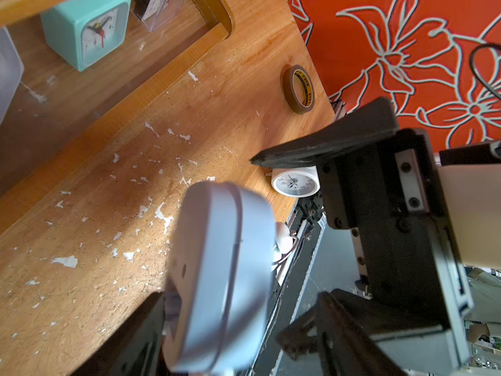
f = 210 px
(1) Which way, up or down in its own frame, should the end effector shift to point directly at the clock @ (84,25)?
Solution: Up.
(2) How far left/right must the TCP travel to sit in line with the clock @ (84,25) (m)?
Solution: Left: 0.114 m.
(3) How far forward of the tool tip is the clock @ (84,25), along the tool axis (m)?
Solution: 0.127 m.
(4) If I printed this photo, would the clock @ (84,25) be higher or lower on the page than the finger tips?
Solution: Higher.
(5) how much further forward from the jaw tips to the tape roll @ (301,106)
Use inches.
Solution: 16.5 in.
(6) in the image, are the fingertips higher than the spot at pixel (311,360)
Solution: Yes.
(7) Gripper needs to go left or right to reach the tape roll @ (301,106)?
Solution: Right.
